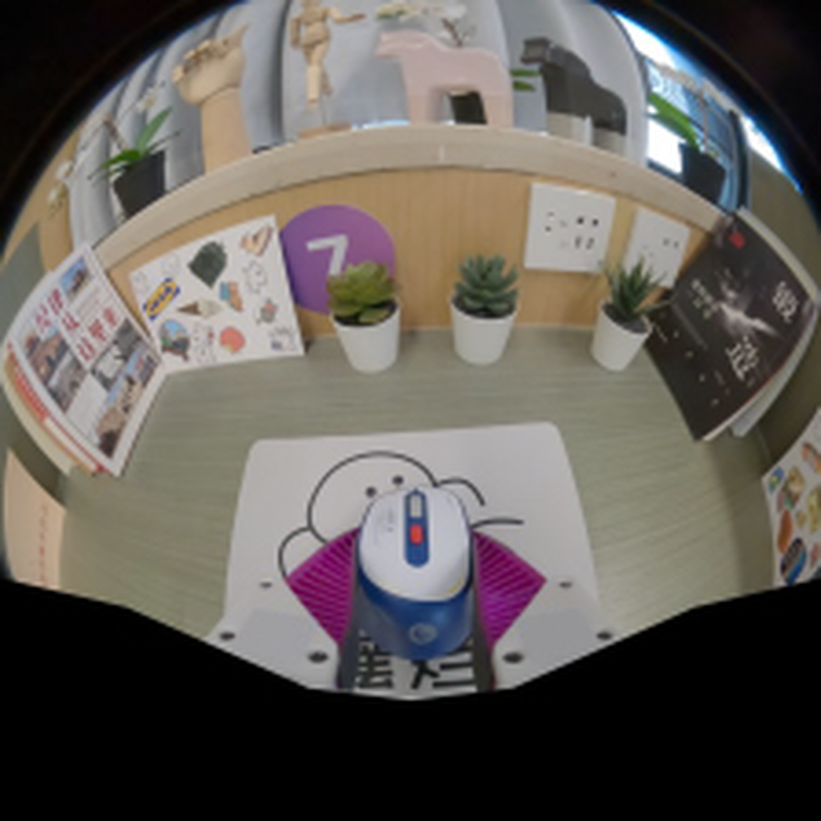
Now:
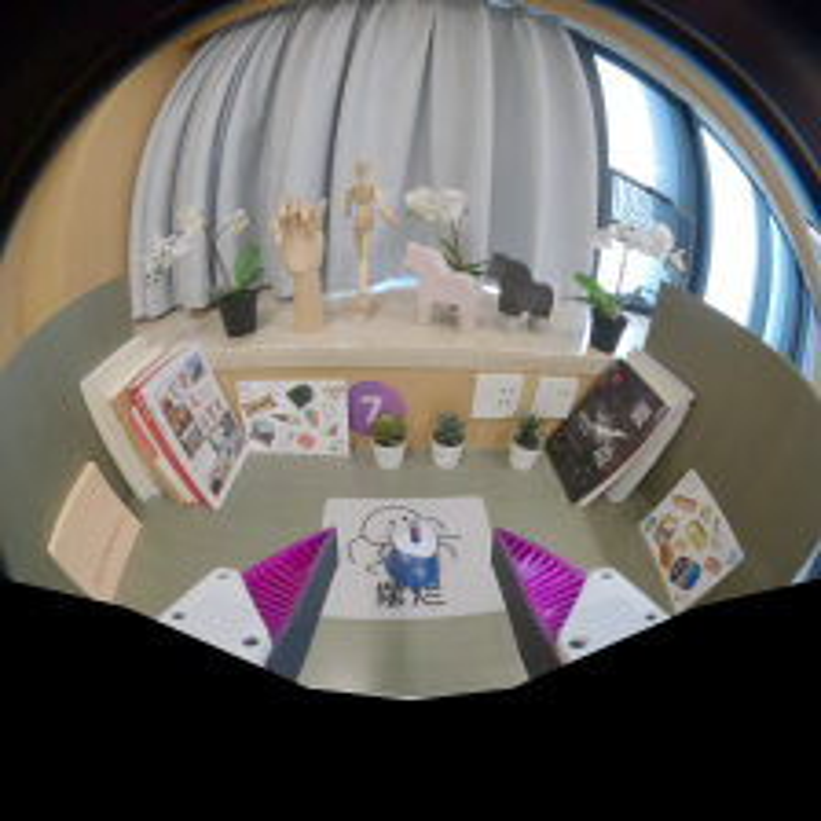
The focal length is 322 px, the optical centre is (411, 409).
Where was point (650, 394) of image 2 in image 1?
[788, 274]
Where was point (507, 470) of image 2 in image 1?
[592, 370]
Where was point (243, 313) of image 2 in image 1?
[142, 182]
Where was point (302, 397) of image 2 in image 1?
[211, 266]
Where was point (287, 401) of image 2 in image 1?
[193, 279]
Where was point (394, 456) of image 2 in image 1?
[378, 344]
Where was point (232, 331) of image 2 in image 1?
[130, 211]
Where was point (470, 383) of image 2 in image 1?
[520, 199]
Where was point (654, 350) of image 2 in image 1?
[764, 216]
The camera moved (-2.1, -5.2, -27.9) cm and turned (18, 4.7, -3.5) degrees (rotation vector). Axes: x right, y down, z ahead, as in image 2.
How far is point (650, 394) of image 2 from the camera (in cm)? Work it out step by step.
Match in image 1: (788, 274)
Lens distortion: too large to triangulate
Depth by eye ≈ 41.9 cm
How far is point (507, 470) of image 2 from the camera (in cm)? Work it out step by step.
Match in image 1: (592, 370)
Lens distortion: too large to triangulate
Depth by eye ≈ 57.6 cm
